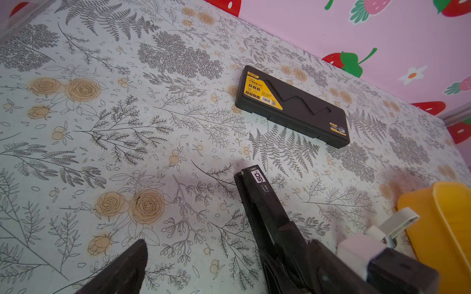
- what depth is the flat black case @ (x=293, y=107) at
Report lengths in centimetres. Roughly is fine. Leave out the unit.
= 32
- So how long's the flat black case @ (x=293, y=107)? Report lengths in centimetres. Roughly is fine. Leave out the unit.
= 25
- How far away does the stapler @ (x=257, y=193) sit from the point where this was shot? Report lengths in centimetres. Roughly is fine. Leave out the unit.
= 21
